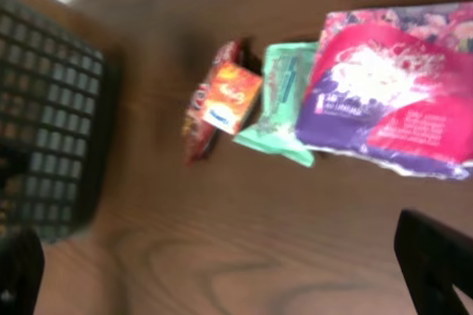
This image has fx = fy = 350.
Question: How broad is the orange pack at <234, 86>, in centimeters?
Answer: approx. 5.3 centimeters

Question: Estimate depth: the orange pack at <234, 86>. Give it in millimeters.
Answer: approx. 387 millimeters

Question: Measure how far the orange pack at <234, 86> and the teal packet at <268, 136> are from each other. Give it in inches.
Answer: approx. 3.1 inches

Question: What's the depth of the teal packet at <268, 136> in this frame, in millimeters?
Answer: approx. 336 millimeters

